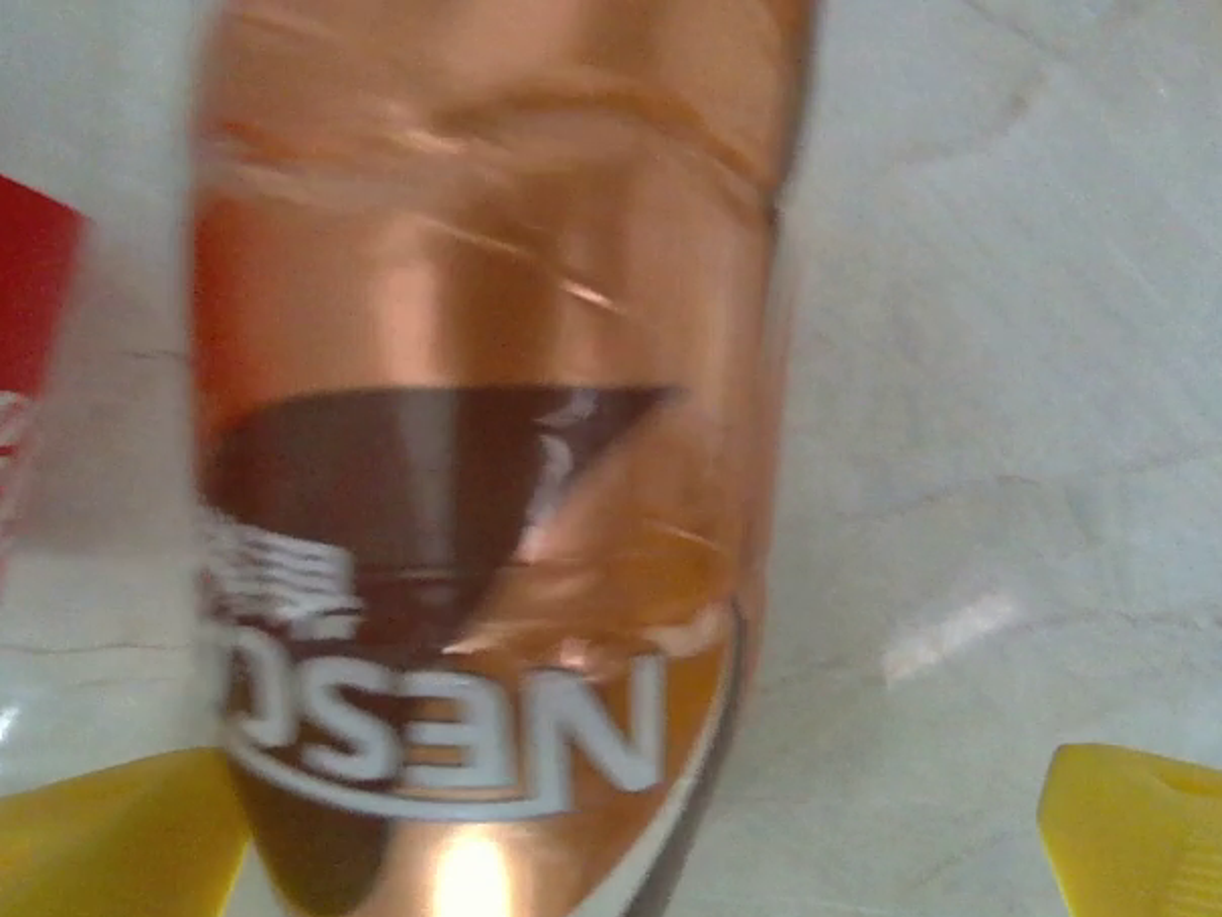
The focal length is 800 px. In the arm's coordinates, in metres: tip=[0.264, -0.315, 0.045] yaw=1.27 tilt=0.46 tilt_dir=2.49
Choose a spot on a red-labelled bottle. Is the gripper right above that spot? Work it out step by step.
Red-labelled bottle: at (537, 565)
Spot straight below the gripper: (616, 728)
Error right in the picture ≈ -0.012 m
Error up in the picture ≈ 0.029 m
Picture right, in the arm's axes = (cos(yaw), sin(yaw)) = (cos(1.27), sin(1.27)) = (0.296, 0.955)
Picture up, in the arm's axes = (-sin(yaw), cos(yaw)) = (-0.955, 0.296)
Move = error right · picture right + error up · picture up = -0.012 · (0.296, 0.955) + 0.029 · (-0.955, 0.296) = (-0.031, -0.003) m
New position = tip + move = (0.264, -0.315) + (-0.031, -0.003) = (0.233, -0.318) m
Length of the move = √((-0.031)² + (-0.003)²) = 0.031 m
Lined up (within 0.02 m)? 0.031 ≥ 0.02, so no
